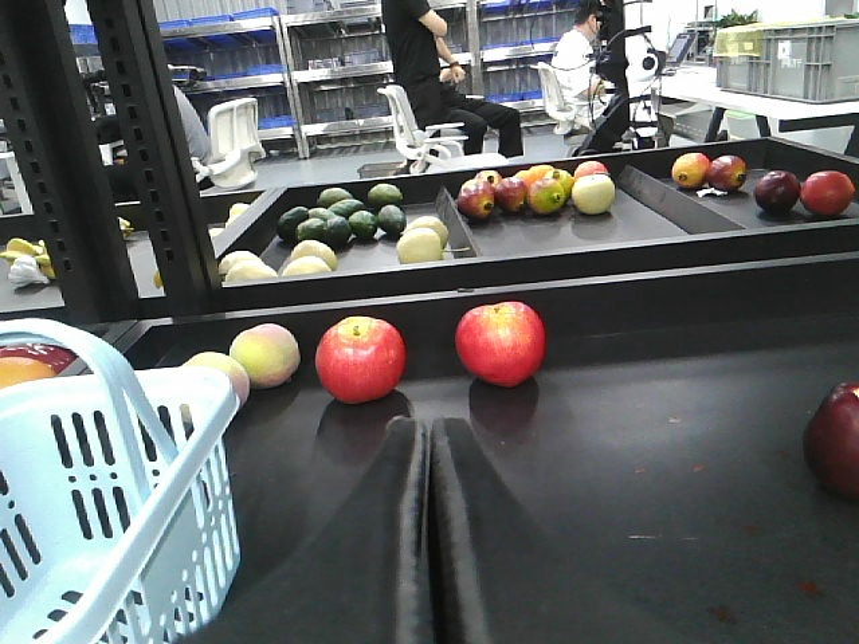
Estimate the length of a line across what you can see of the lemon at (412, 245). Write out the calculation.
Physical span: about 7.3 cm
Opposite edges: (396, 245), (440, 245)
Span in pixels = 440 - 396 = 44 px
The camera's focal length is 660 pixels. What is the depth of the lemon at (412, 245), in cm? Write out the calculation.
Distance from the camera = focal length * physical span / span in pixels = 660 * 7.3 / 44 = 109.5 cm
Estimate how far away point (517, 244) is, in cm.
118.5
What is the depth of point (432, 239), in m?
1.043
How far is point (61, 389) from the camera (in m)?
0.489
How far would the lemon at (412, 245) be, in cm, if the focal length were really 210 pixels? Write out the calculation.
Distance from the camera = focal length * physical span / span in pixels = 210 * 7.3 / 44 = 34.8 cm
